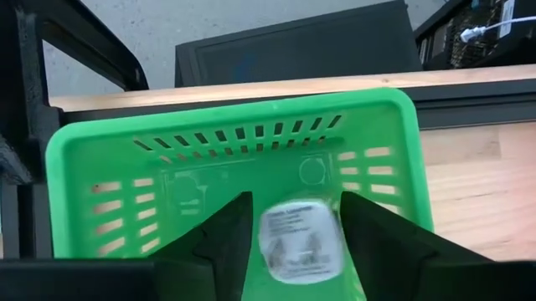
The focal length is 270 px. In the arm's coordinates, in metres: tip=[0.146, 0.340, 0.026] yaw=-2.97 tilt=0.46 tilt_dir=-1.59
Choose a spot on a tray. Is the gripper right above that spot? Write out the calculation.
Tray: at (226, 117)
Where the gripper would land: (295, 200)
Gap right in the image ≈ -0.026 m
Gap up in the image ≈ 0.027 m
Image right, in the arm's axes = (cos(yaw), sin(yaw)) = (cos(-2.97), sin(-2.97)) = (-0.985, -0.171)
Image up, in the arm's axes = (-sin(yaw), cos(yaw)) = (0.171, -0.985)
Move = gap right × image right + gap up × image up = -0.026 × (-0.985, -0.171) + 0.027 × (0.171, -0.985) = (0.030, -0.022) m
Target = tip + move = (0.146, 0.340) + (0.030, -0.022) = (0.176, 0.318) m
Length of the move = √(0.030² + (-0.022)²) = 0.037 m
Lined up (within 0.02 m)? 0.037 ≥ 0.02, so no
